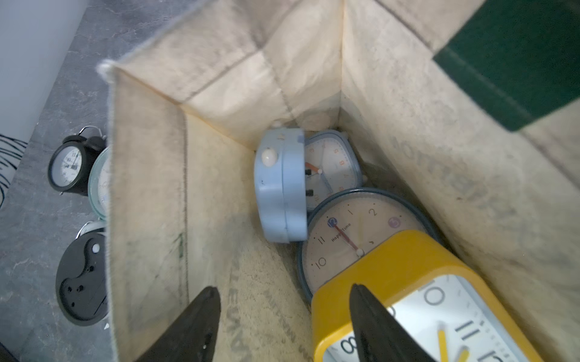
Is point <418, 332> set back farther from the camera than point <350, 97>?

No

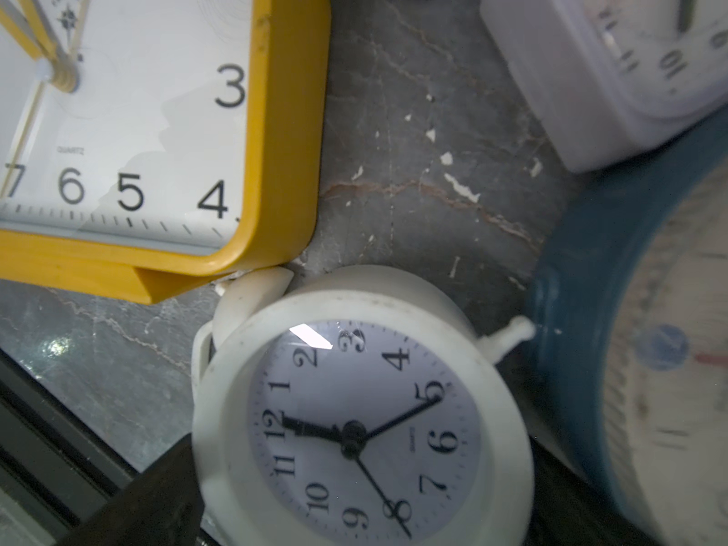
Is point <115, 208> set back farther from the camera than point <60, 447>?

No

